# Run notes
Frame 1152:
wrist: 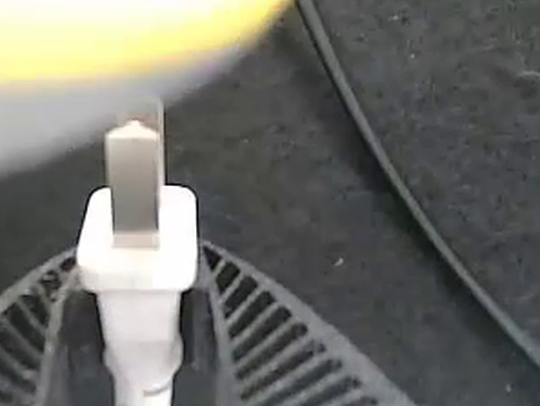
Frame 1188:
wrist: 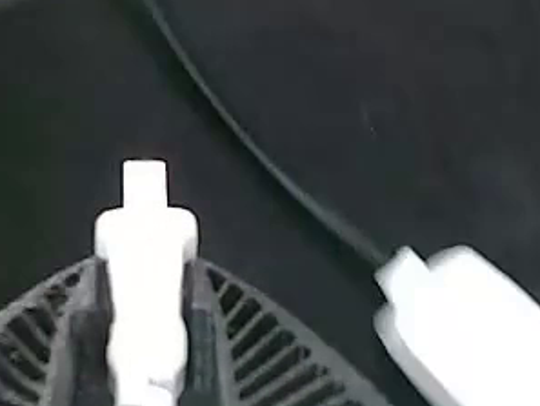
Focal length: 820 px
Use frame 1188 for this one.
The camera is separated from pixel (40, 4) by 20.9 cm.
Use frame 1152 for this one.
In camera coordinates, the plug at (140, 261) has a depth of 11.6 cm.
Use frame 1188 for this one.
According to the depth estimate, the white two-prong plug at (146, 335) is 11.8 cm from the camera.
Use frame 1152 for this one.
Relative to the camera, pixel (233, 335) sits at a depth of 10.9 cm.
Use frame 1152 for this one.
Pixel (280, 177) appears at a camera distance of 17.2 cm.
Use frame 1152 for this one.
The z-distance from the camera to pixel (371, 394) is 9.9 cm.
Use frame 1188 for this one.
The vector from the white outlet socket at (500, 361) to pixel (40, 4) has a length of 14.2 cm.
